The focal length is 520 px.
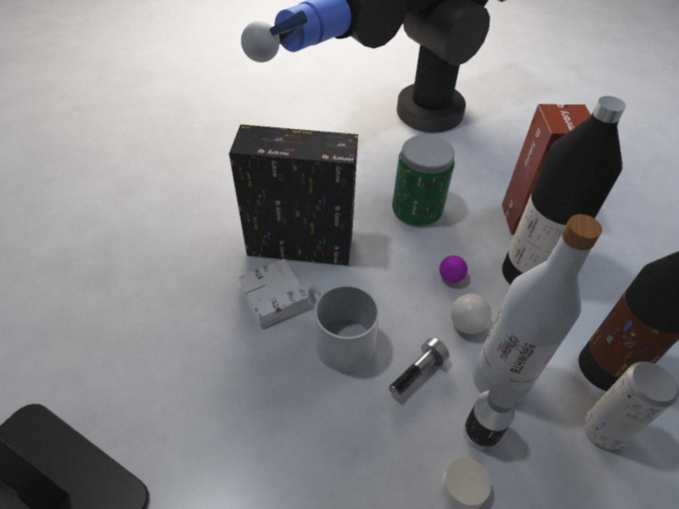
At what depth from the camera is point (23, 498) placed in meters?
0.59

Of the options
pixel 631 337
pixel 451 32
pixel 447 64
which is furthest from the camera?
pixel 447 64

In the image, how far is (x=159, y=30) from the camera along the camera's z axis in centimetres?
131.3

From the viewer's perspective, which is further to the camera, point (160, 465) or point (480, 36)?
point (480, 36)

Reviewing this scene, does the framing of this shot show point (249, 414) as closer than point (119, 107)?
Yes

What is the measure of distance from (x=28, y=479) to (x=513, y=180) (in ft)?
2.55

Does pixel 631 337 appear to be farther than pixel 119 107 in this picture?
No

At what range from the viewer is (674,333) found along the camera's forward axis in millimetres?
584

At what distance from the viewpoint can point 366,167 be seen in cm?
98.7

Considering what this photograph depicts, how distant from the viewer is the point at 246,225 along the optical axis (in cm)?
78.2

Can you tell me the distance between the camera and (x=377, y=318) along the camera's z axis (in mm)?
665

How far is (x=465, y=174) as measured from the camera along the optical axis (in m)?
0.98

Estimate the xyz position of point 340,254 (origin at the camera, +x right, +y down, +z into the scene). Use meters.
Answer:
(0.002, -0.001, 0.809)

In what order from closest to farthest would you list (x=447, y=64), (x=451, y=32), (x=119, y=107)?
(x=451, y=32) < (x=447, y=64) < (x=119, y=107)

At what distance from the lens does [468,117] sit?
1099 mm

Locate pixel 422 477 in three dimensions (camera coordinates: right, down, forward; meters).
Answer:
(0.099, 0.266, 0.622)

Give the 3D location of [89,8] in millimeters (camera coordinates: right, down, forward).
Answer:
(-661, -650, 1379)

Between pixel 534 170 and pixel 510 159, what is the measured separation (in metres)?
0.24

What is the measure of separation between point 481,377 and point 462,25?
23.61 inches

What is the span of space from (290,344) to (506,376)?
29.0cm

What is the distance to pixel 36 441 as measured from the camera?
0.63 metres

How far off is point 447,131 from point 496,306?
43.5 centimetres

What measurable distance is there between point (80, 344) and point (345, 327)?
0.37 m
